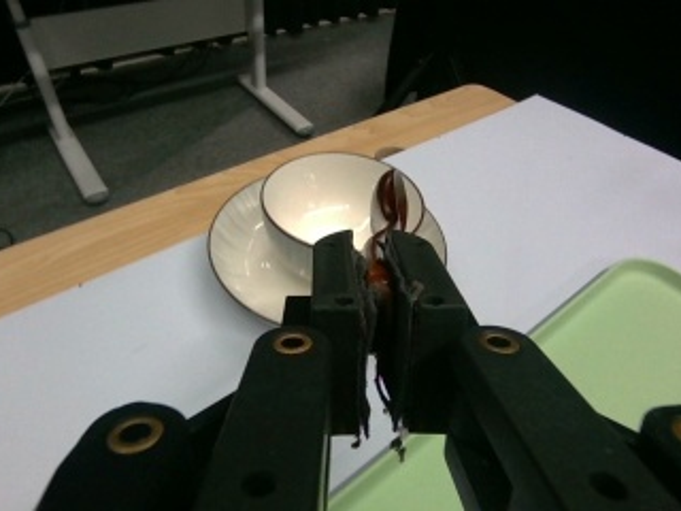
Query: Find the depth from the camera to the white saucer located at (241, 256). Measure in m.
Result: roughly 0.357 m
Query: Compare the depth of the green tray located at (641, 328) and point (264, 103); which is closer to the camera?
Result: the green tray located at (641, 328)
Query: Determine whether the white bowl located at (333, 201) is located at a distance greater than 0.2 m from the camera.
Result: yep
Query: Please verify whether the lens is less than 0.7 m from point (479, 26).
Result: nope
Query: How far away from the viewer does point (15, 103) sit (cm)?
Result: roughly 168.5 cm
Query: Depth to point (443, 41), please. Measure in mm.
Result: roughly 1440 mm
